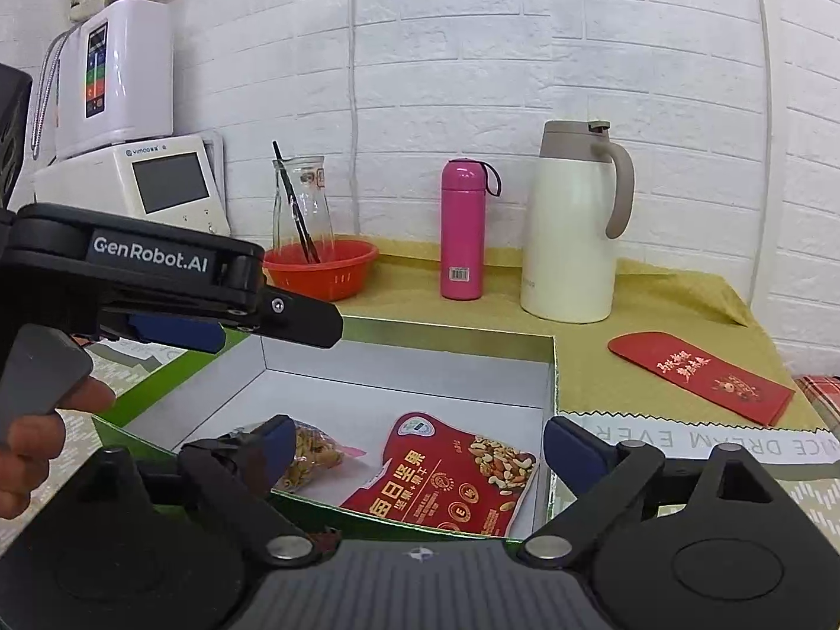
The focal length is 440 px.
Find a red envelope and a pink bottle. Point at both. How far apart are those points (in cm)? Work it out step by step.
Red envelope: pixel (724, 384), depth ≈ 37.3 cm
Pink bottle: pixel (464, 183), depth ≈ 58.6 cm
Difference across the image ≈ 35.4 cm
Depth difference = 58.6 − 37.3 = 21.3 cm
Distance = √(difference across the image² + depth difference²) = √(35.4² + 21.3²) = 41.3 cm
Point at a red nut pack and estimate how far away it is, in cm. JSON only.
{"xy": [444, 478], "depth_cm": 25.8}
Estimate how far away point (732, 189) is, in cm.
52.2
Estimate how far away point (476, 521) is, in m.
0.236
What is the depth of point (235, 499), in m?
0.067
